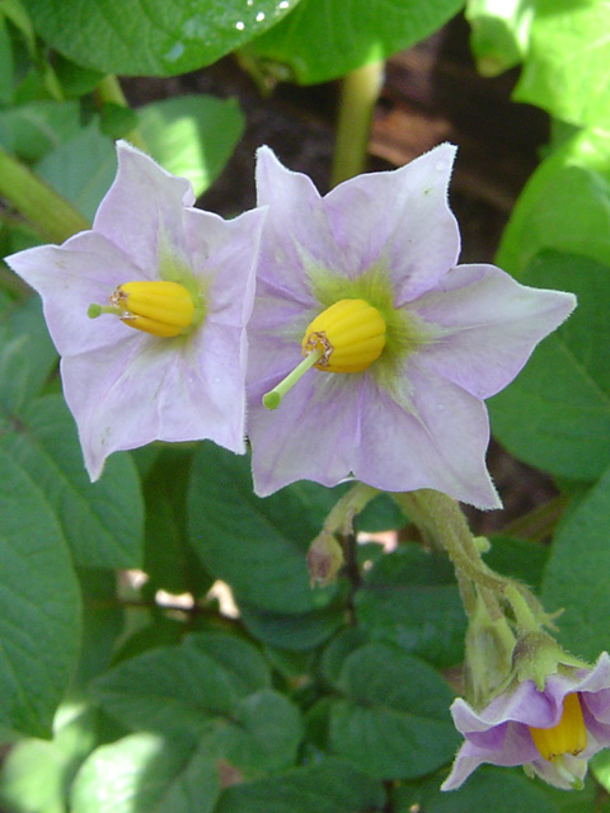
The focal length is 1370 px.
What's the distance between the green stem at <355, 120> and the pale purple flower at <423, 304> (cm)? About 7.8 cm.
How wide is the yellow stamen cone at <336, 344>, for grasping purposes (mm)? 6 mm or so.
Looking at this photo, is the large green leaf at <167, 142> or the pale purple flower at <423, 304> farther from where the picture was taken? My answer is the large green leaf.
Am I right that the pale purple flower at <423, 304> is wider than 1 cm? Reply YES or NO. YES
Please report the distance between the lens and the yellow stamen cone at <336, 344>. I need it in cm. That's 11.8 cm.
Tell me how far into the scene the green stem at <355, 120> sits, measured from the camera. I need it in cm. 19.1 cm from the camera.
